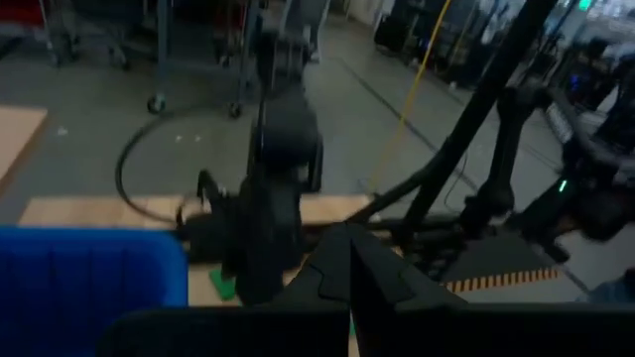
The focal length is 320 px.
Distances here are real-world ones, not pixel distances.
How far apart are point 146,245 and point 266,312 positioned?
367mm

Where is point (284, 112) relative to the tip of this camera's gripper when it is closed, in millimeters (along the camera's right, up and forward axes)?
(-49, 95, 245)

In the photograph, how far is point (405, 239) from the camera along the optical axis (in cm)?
77.3

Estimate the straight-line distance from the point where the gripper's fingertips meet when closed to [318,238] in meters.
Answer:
0.569

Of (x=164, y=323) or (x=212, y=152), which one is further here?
(x=212, y=152)

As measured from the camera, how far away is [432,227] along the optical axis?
2.724 feet

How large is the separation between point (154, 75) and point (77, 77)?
1.933 feet

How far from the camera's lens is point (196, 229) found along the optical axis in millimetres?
374

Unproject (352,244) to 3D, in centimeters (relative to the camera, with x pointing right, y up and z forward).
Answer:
(0.9, -1.7, 8.7)

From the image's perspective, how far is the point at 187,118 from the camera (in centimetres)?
247.2

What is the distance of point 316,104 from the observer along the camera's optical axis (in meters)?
3.459

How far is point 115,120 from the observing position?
2.220m

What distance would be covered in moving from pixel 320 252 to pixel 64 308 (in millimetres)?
430

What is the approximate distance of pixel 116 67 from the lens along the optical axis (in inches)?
113.46

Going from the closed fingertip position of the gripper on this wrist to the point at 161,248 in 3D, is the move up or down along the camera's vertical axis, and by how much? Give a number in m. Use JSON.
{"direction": "down", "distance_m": 0.055}

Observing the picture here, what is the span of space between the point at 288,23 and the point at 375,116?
4.498 ft

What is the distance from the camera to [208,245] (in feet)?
1.212

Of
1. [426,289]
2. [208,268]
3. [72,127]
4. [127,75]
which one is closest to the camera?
[426,289]

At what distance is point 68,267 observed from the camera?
0.335m

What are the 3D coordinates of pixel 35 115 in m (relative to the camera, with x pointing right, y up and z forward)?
(-0.676, 0.157, 0.755)

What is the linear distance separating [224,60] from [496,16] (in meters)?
4.473

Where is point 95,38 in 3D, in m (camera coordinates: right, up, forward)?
(-2.160, 1.383, 3.066)

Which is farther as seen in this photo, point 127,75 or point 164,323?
point 127,75

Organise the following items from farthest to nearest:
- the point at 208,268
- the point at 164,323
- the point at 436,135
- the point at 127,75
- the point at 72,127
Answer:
the point at 436,135, the point at 127,75, the point at 72,127, the point at 208,268, the point at 164,323

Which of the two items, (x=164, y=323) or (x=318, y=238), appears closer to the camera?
(x=164, y=323)

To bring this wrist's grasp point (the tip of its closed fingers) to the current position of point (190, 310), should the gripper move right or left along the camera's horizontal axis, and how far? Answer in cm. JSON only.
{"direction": "left", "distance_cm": 2.4}

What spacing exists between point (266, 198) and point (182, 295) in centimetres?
12.5
